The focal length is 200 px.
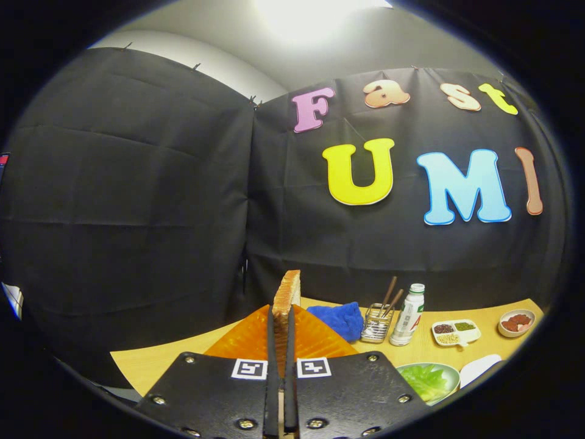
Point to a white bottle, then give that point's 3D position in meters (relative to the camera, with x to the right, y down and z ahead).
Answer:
(410, 313), at (0.292, 0.257, 0.371)

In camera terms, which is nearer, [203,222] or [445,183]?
[445,183]

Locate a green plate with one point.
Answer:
(450, 372)

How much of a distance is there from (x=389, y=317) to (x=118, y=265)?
941 millimetres

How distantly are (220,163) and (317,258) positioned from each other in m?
0.730

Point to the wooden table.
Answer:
(155, 363)

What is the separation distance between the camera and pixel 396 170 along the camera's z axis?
68.8 cm

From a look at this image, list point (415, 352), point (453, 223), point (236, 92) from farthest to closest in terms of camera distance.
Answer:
point (236, 92) → point (453, 223) → point (415, 352)

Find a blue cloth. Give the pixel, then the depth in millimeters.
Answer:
(341, 319), 493 millimeters

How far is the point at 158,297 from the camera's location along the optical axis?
65.0cm

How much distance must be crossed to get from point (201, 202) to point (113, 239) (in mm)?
463

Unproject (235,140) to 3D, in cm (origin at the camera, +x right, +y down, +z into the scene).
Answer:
(-32.6, -53.3, 105.1)

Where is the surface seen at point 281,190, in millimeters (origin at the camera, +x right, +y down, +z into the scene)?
(-54, -171, 1016)

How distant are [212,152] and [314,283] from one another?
35.16 inches

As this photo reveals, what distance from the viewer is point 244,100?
3.599ft

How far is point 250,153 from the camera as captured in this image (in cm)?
117.8

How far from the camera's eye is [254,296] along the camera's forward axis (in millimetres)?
1060

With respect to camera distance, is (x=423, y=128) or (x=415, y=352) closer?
(x=415, y=352)

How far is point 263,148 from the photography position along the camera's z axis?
1.125 m

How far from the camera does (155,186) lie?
0.678 metres

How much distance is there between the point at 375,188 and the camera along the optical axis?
0.738 m
